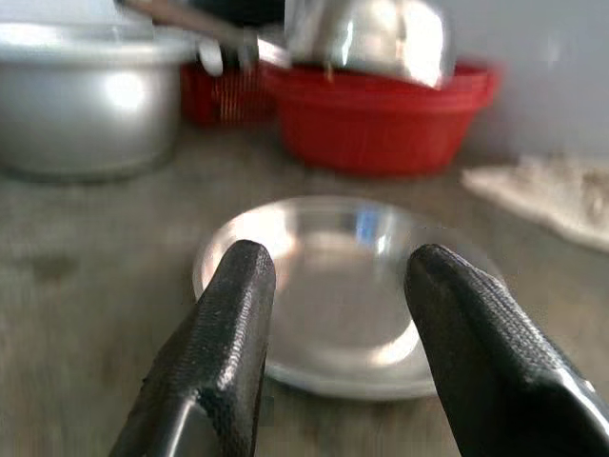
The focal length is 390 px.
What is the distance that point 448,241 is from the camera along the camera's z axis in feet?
1.01

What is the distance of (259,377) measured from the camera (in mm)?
71

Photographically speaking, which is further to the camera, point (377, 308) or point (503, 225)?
point (503, 225)

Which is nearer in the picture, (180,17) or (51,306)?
(51,306)

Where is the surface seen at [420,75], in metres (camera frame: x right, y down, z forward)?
(0.112, -0.146, 0.380)

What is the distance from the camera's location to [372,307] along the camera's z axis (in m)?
0.24

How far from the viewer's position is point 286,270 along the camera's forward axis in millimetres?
261

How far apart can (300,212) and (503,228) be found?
19.1 cm

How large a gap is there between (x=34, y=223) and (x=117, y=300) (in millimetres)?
136

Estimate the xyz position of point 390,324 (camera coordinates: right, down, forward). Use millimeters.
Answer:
(49, 58, 226)

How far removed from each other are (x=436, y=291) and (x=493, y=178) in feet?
1.33

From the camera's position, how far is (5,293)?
0.23 meters

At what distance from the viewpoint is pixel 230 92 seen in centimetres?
56.1

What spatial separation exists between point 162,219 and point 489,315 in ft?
0.99

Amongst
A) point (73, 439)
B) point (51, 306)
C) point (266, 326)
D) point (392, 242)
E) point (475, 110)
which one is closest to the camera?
point (266, 326)

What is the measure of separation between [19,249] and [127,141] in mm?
148

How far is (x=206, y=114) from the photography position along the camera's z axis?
0.57 m

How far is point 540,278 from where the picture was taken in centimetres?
27.8

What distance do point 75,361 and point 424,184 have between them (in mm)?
354

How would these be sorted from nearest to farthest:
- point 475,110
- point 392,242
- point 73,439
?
point 73,439 → point 392,242 → point 475,110

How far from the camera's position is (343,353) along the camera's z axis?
20.4 centimetres

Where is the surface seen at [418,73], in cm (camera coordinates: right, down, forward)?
(11.0, -14.8, 38.0)

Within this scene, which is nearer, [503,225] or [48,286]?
[48,286]
